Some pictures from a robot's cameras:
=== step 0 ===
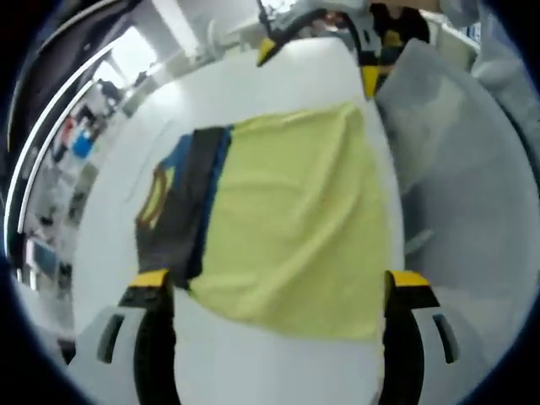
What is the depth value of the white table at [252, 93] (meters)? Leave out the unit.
0.385
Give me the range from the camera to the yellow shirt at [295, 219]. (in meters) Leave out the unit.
0.218
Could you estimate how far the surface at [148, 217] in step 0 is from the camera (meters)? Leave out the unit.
0.297
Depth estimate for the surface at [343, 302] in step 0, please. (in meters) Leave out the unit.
0.162
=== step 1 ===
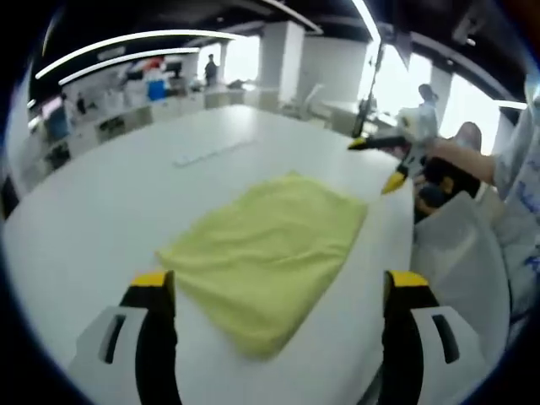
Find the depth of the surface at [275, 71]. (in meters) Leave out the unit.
3.659
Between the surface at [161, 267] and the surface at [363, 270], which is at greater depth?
surface at [363, 270]
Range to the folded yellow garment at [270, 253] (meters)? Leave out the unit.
0.259
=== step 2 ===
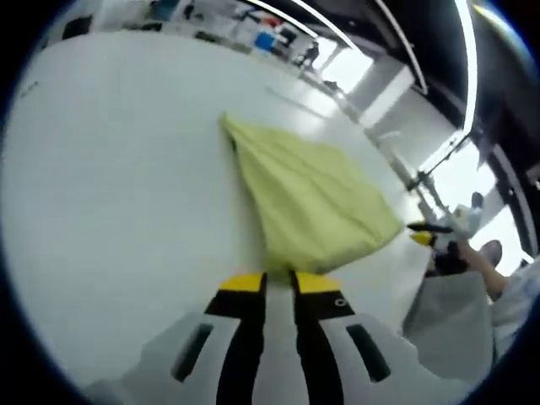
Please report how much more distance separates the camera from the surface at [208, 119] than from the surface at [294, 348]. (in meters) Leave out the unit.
0.110
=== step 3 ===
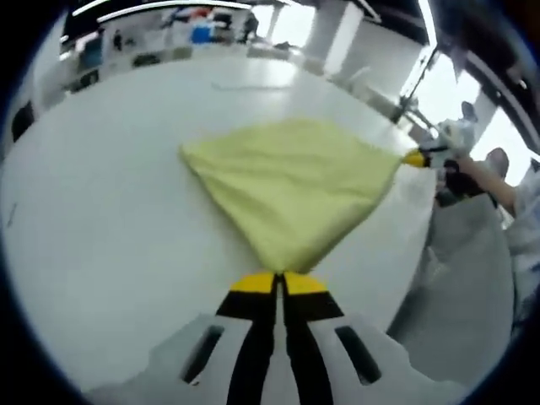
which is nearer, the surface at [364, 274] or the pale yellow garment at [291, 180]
surface at [364, 274]
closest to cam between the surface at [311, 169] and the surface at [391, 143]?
surface at [311, 169]
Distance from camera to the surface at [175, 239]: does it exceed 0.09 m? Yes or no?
Yes.
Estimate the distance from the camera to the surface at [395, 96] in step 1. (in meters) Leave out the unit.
3.038
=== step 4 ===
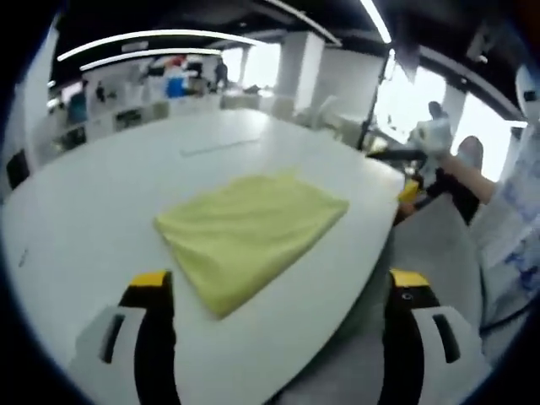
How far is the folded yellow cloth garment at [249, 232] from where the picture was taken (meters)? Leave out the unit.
0.306
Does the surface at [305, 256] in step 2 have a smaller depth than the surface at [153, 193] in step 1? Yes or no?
Yes.
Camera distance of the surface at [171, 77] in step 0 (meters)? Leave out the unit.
2.214
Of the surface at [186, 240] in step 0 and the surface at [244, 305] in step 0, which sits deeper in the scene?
surface at [186, 240] in step 0
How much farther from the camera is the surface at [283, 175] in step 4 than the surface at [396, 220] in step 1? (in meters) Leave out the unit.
0.122
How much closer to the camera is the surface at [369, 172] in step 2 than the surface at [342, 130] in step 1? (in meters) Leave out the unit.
1.807
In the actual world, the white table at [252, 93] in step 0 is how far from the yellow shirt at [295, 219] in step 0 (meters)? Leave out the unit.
0.339
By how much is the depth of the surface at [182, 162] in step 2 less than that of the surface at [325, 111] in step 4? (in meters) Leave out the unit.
2.134
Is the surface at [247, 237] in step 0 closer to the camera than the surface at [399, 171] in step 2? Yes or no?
Yes.
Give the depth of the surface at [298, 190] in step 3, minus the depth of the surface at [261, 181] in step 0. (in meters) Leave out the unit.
-0.038
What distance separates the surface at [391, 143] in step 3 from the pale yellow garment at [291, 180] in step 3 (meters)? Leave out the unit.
0.463
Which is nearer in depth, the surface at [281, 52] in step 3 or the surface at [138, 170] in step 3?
surface at [138, 170] in step 3
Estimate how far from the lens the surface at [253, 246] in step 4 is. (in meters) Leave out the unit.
0.282
